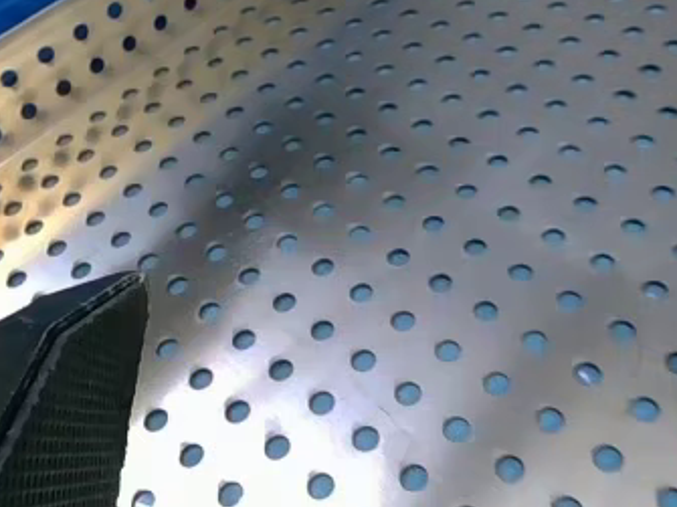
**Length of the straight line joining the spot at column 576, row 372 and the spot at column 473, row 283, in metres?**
approx. 0.036 metres

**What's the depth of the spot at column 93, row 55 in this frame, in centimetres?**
approx. 28.9 centimetres

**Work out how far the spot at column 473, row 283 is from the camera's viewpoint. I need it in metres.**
approx. 0.213 metres

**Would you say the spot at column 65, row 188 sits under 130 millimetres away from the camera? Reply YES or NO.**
NO

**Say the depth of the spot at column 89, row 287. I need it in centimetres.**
approx. 9.2 centimetres

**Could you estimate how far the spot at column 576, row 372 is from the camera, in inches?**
approx. 7.6 inches

